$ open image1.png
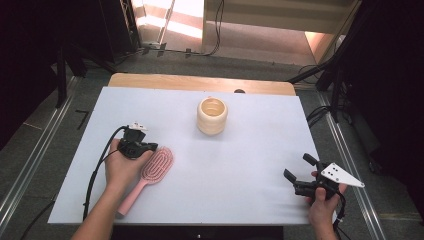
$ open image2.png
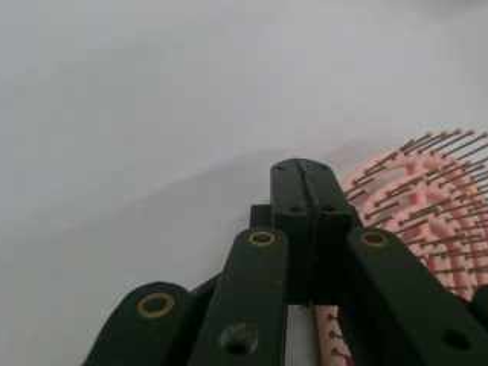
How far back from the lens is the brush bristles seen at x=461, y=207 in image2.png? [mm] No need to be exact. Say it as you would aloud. one hundred four millimetres
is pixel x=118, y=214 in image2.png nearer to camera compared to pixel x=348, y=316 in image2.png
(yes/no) no
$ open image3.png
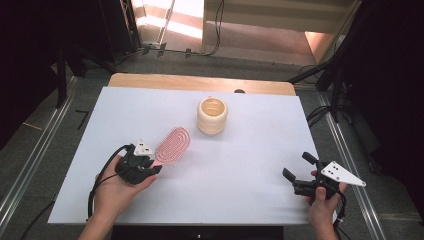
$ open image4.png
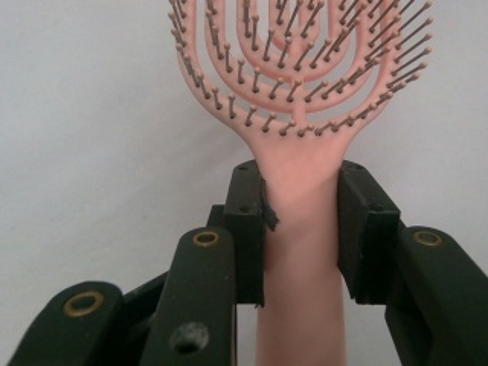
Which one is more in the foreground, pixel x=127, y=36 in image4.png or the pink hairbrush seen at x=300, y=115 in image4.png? the pink hairbrush seen at x=300, y=115 in image4.png
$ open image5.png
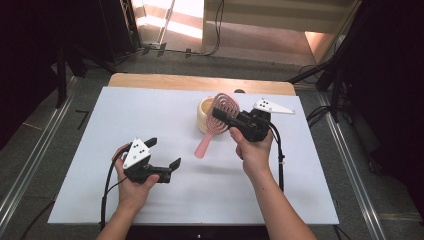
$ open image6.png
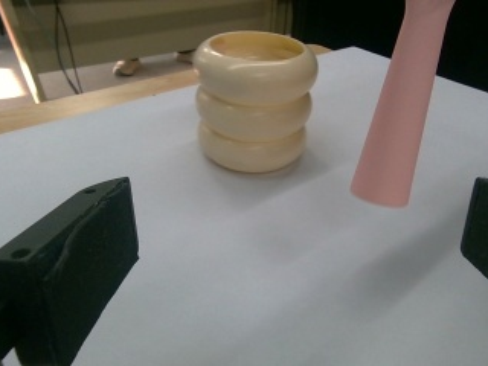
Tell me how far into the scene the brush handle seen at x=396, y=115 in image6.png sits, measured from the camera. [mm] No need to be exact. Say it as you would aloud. one hundred sixty-seven millimetres
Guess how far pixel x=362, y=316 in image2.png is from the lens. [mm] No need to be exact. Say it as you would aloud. sixty-nine millimetres
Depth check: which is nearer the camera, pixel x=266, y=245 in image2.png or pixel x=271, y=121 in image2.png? pixel x=266, y=245 in image2.png
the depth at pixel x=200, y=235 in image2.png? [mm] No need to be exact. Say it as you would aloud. one hundred eleven millimetres
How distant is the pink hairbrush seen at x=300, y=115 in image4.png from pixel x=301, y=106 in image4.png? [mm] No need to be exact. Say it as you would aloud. two millimetres
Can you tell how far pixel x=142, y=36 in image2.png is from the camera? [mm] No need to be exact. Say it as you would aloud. one hundred thirty-four millimetres
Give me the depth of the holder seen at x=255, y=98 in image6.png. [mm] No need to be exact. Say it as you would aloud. two hundred forty-six millimetres
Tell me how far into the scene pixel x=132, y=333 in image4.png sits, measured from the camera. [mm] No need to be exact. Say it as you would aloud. sixty-five millimetres
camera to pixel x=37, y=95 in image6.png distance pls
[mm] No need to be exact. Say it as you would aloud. one thousand four hundred nineteen millimetres
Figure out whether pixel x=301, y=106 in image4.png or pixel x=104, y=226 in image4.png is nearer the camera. pixel x=301, y=106 in image4.png
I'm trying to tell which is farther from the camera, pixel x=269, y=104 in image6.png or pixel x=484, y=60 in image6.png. pixel x=484, y=60 in image6.png
